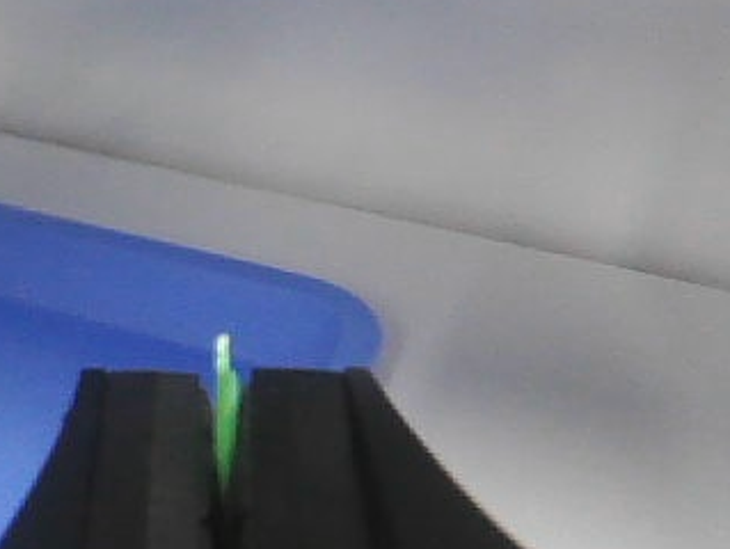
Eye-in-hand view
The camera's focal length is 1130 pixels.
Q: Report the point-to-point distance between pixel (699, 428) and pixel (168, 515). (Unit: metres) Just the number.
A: 0.358
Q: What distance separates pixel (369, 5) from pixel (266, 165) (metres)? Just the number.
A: 0.100
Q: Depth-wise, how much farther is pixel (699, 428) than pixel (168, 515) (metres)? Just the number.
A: 0.332
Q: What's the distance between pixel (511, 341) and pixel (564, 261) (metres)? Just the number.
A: 0.079
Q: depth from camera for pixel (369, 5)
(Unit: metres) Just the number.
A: 0.516
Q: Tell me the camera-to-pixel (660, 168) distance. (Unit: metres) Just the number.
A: 0.516
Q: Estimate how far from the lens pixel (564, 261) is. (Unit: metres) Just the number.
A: 0.525
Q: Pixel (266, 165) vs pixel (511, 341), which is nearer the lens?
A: pixel (511, 341)
